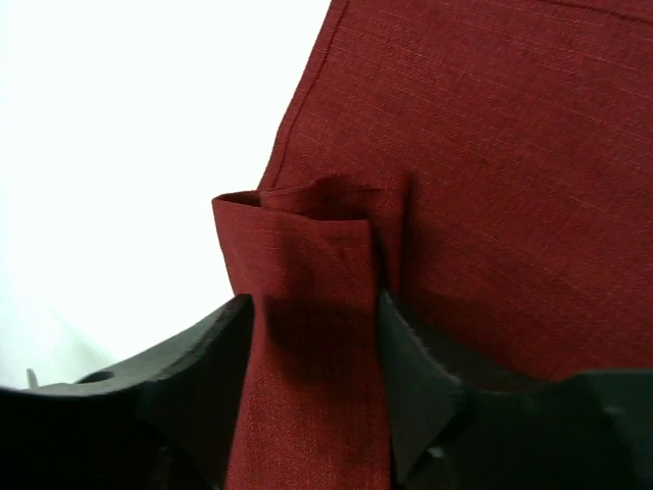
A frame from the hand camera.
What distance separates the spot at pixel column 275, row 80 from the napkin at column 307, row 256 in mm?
112 millimetres

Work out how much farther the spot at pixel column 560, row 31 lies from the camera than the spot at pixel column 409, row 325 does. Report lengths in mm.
21 millimetres

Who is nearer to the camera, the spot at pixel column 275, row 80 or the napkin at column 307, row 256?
The napkin at column 307, row 256

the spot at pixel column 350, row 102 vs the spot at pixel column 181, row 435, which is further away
The spot at pixel column 350, row 102

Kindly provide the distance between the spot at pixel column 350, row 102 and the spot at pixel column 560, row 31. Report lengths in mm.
80 millimetres

